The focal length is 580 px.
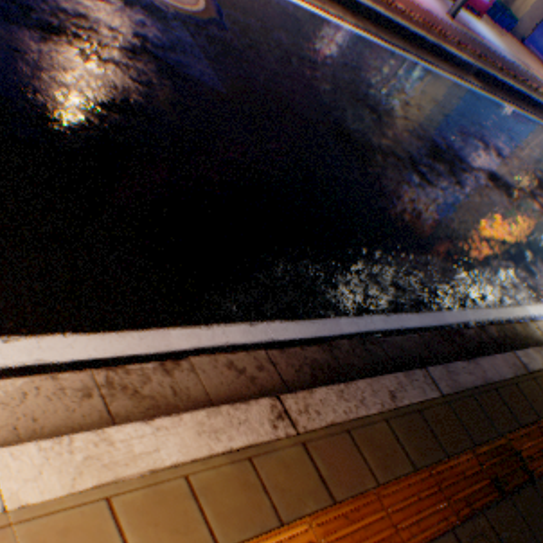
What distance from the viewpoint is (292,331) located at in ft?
11.7

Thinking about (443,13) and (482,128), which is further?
(443,13)

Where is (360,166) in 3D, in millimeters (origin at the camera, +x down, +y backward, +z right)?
(-960, -6058, 879)

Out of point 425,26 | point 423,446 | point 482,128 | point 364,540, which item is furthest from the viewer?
point 425,26

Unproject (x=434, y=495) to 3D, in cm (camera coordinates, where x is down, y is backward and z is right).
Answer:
(121, -292, 88)

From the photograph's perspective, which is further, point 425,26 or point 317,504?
point 425,26

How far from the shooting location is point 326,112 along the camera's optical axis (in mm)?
6491

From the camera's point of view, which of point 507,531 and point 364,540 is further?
point 507,531

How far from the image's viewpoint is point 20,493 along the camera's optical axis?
176 cm

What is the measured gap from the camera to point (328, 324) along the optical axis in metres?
3.85

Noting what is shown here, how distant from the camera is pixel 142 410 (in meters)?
2.50

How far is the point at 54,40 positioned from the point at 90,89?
47 centimetres

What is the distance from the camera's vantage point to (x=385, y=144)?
22.8ft

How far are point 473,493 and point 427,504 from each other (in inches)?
17.8

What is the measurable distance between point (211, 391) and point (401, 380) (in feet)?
4.27

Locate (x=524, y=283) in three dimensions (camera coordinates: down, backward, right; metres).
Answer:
(0.20, -6.64, 2.85)

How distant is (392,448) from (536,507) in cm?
119

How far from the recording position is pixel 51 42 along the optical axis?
13.9 ft

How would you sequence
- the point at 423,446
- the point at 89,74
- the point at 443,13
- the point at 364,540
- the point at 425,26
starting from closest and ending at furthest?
1. the point at 364,540
2. the point at 423,446
3. the point at 89,74
4. the point at 425,26
5. the point at 443,13

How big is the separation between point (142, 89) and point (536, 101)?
12696mm

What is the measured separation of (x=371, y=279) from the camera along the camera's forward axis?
4.61 m

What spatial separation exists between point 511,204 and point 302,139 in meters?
4.16

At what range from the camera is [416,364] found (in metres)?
4.11
